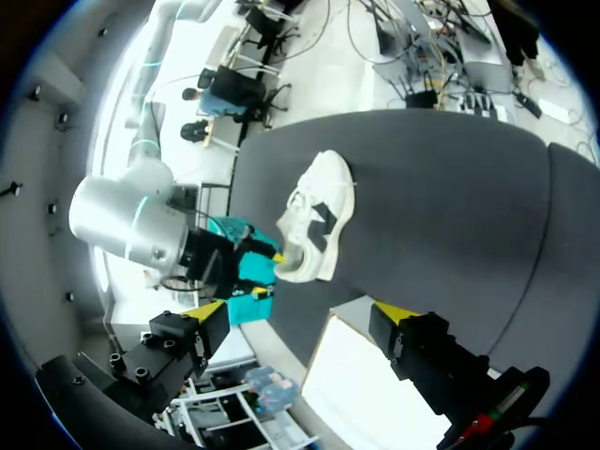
(1) how wide the sneaker at (320, 208) is?
Solution: 11.8 centimeters
(2) What is the longest measurement of the sneaker at (320, 208)?
Solution: 27.8 centimeters
(3) Where along the depth axis is the sneaker at (320, 208), counting from the camera?
Solution: 38.1 centimeters
